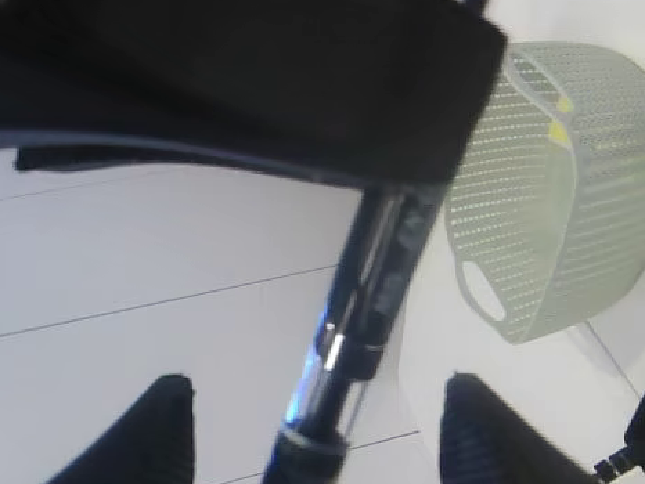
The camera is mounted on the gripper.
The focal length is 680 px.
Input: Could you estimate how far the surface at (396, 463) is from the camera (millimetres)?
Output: 1103
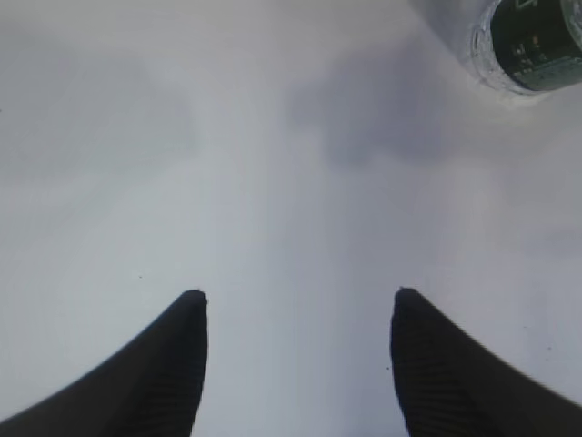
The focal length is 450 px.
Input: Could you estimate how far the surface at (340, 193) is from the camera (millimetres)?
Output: 258
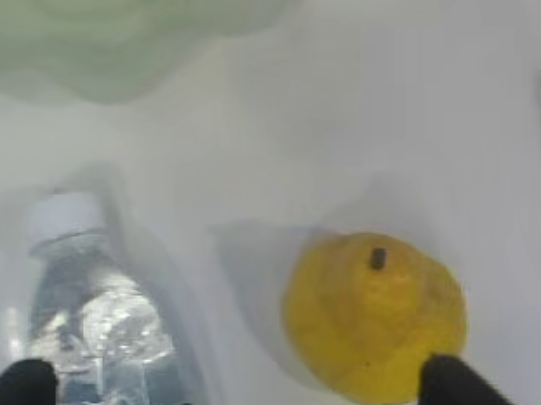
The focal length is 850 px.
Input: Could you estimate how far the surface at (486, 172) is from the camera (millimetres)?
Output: 403
